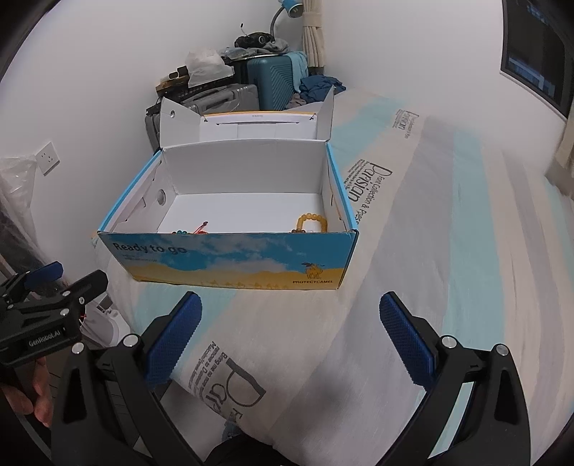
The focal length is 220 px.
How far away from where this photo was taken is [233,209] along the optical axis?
42.4 cm

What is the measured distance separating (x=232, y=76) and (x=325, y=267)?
965 mm

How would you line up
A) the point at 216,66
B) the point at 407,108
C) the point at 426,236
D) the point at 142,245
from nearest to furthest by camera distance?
1. the point at 142,245
2. the point at 426,236
3. the point at 216,66
4. the point at 407,108

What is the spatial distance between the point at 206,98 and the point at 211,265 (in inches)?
28.22

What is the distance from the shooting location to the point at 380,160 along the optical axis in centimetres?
58.5

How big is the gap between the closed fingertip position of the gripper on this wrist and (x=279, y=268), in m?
0.140

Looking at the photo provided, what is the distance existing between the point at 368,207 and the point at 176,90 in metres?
0.796

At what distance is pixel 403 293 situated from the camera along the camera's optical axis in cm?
29.8

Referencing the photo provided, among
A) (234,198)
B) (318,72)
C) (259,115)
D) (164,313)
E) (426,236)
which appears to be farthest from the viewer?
(318,72)

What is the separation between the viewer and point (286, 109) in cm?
96.8

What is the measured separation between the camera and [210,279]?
0.960ft

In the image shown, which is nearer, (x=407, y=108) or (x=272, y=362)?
(x=272, y=362)

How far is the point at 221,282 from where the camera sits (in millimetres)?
298

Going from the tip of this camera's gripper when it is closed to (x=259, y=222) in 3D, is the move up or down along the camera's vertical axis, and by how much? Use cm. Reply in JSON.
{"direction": "up", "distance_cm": 5.6}

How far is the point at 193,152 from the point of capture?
1.273 ft

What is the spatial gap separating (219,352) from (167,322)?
0.696ft

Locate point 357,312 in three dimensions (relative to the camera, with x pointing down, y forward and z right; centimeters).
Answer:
(11.0, 28.4, 9.0)

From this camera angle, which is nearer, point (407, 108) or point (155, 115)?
point (155, 115)

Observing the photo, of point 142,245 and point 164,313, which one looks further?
point 164,313

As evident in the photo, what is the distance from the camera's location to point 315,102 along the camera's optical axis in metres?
0.968

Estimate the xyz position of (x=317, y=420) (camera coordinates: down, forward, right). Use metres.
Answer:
(0.222, 0.191, 0.029)

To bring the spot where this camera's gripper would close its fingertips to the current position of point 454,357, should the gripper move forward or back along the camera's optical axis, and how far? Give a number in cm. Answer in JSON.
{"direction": "back", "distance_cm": 7.7}

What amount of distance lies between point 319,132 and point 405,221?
0.322 meters

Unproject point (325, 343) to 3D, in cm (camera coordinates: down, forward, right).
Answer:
(14.1, 25.7, 4.2)

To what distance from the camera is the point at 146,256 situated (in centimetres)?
25.3

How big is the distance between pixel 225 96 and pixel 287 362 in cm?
87.4

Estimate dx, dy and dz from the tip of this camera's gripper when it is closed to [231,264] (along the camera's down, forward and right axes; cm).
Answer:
(0.1, 13.2, -7.6)
